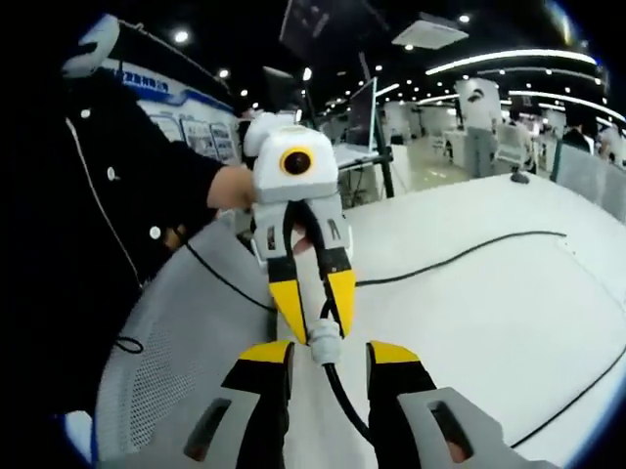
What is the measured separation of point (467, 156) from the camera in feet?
8.907

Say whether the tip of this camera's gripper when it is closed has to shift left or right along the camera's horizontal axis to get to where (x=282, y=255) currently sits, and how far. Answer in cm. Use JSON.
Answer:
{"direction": "left", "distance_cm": 3.5}

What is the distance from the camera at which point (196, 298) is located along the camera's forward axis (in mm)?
227

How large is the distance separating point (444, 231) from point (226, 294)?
1.459 ft

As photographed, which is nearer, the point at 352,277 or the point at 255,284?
the point at 352,277

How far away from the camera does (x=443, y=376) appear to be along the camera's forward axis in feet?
0.519

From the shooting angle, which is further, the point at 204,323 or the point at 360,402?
the point at 204,323

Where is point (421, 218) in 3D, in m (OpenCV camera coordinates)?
(0.252, -0.059, 0.477)

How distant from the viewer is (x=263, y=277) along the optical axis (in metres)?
0.389

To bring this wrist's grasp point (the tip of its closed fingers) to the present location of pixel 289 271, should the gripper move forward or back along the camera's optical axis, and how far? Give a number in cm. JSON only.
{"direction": "forward", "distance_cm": 3.1}

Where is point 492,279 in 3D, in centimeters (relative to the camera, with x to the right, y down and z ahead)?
(27.4, 6.1, 24.2)

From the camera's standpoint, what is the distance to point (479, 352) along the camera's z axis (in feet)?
0.530

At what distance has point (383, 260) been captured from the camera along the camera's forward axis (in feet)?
1.226

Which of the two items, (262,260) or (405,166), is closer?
(262,260)

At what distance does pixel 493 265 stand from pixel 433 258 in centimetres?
11.8

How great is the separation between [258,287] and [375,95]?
0.596 meters

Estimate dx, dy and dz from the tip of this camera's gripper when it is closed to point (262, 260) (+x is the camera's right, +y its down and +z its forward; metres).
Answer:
(-0.051, -0.047, 0.038)

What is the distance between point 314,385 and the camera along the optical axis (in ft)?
0.648

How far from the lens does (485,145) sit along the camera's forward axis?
2211mm

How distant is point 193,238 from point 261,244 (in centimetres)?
18.7

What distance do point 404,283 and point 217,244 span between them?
1.038ft

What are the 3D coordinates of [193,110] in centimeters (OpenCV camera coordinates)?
(-174.1, -178.9, 199.2)

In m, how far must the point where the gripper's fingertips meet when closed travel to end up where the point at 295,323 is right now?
0.023

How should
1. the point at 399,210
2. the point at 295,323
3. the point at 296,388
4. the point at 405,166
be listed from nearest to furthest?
the point at 295,323 < the point at 296,388 < the point at 399,210 < the point at 405,166

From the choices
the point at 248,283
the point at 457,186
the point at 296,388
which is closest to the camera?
the point at 296,388

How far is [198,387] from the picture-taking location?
0.487ft

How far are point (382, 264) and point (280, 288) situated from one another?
26.0 centimetres
